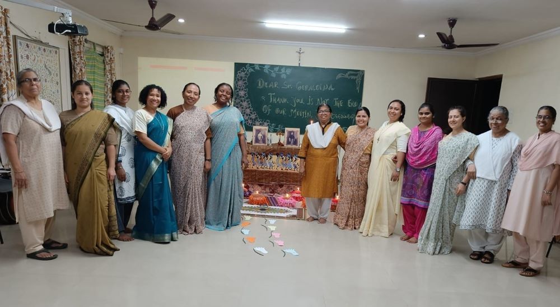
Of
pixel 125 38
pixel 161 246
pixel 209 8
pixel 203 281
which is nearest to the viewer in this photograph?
pixel 203 281

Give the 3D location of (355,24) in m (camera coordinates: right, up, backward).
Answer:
(1.10, 1.89, -4.59)

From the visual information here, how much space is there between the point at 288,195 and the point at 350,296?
8.02 ft

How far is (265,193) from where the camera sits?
15.5 feet

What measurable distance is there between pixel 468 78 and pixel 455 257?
14.8ft

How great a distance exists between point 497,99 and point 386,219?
5027 millimetres

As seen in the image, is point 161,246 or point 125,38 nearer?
point 161,246

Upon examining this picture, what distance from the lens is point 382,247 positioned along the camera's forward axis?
3.11m

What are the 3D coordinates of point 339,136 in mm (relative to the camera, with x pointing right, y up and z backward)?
(677, 188, -3562)

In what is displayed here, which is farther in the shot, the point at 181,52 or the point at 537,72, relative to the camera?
the point at 181,52

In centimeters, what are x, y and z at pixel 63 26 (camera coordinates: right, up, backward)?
(-181, 107, -262)

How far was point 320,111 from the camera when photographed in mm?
3545

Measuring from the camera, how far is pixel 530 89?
15.9 feet

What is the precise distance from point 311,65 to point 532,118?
12.1 ft

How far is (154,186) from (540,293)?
3.24m

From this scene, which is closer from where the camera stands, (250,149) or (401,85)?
(250,149)

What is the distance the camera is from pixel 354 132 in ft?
11.6

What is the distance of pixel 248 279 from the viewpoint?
92.4 inches

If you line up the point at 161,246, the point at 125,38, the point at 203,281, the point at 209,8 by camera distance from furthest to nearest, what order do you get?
the point at 125,38 → the point at 209,8 → the point at 161,246 → the point at 203,281

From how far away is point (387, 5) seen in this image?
3.72 m

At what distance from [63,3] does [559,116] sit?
688cm

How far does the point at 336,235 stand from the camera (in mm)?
3338

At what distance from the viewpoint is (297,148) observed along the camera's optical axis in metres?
4.71
